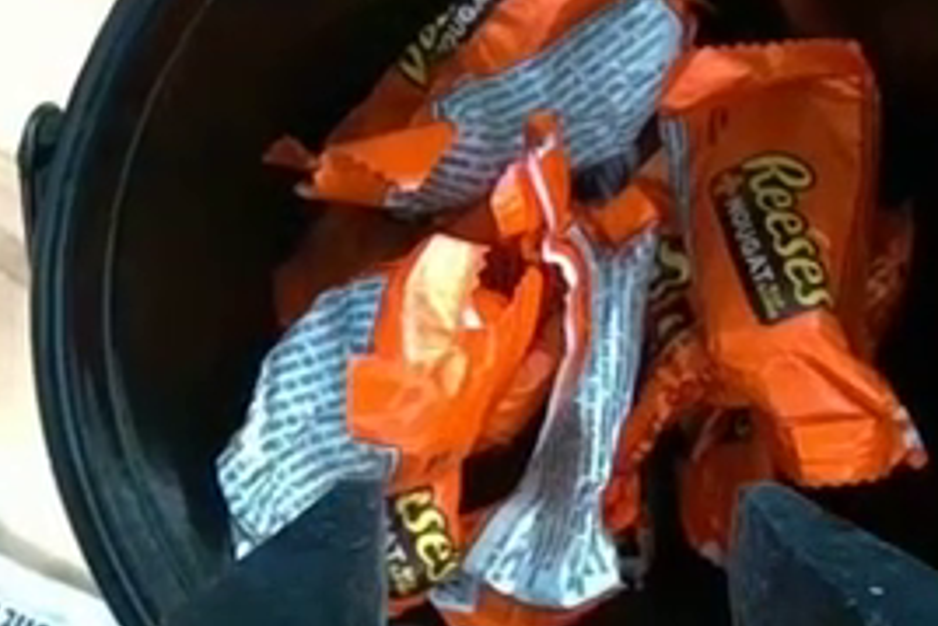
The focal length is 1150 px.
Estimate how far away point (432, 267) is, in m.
0.154
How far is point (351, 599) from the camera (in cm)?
8.4
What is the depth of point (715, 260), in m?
0.188
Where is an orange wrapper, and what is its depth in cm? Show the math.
Pixel: (771, 103)
Endpoints: (764, 45), (820, 482)
Span in pixels = sqrt((820 - 764)^2 + (482 - 45)^2) = 441 px
Physical span ≈ 7.6 cm
Depth = focal length * physical span / span in pixels = 1150 * 7.6 / 441 = 19.8 cm
